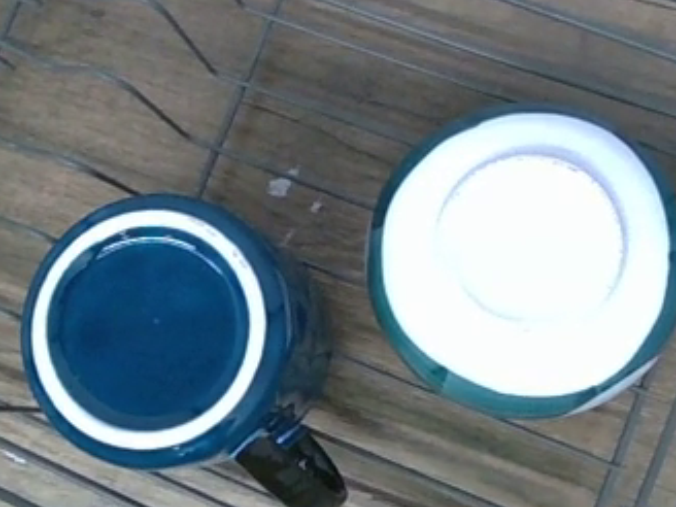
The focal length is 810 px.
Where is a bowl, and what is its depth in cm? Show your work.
Position in the image: (530, 254)
Endpoints: (528, 110), (528, 417)
Span in the image = 417 − 110 = 307 px
Actual span ≈ 10.0 cm
Depth = focal length × actual span ÷ span in the image = 810 × 10.0 ÷ 307 = 26.4 cm
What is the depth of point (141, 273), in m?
0.237
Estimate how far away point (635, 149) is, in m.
0.263
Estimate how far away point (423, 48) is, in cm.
34.6
